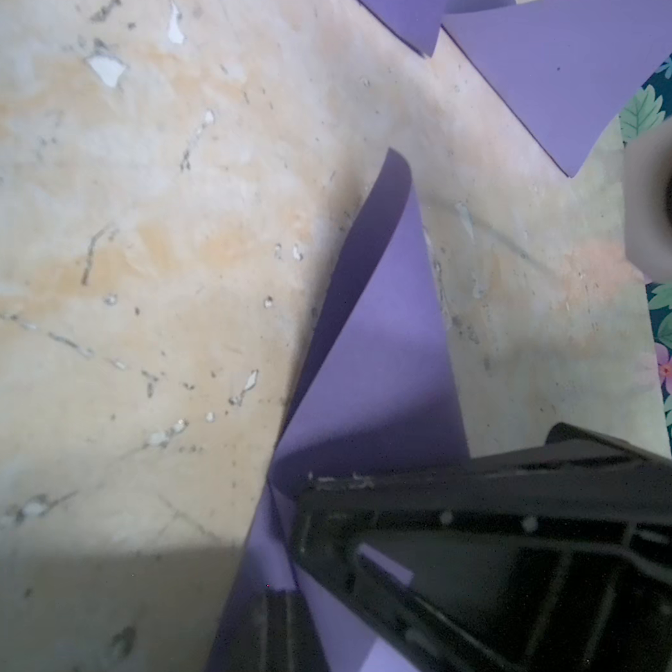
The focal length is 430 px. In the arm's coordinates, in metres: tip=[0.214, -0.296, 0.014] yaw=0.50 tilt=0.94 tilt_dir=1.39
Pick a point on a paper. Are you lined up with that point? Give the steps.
Paper: at (381, 355)
Going straight down, the gripper lands at: (262, 603)
Gap right in the image: about 0.024 m
Gap up in the image: about 0.056 m
Image right, in the arm's axes = (cos(yaw), sin(yaw)) = (cos(0.50), sin(0.50)) = (0.878, 0.479)
Image up, in the arm's axes = (-sin(yaw), cos(yaw)) = (-0.479, 0.878)
Move = gap right * image right + gap up * image up = 0.024 * (0.878, 0.479) + 0.056 * (-0.479, 0.878) = (-0.006, 0.061) m
Goal = tip + move = (0.214, -0.296) + (-0.006, 0.061) = (0.208, -0.235) m
Length of the move = sqrt((-0.006)^2 + 0.061^2) = 0.061 m
Lined up (within 0.02 m)? 0.061 >= 0.02, so no
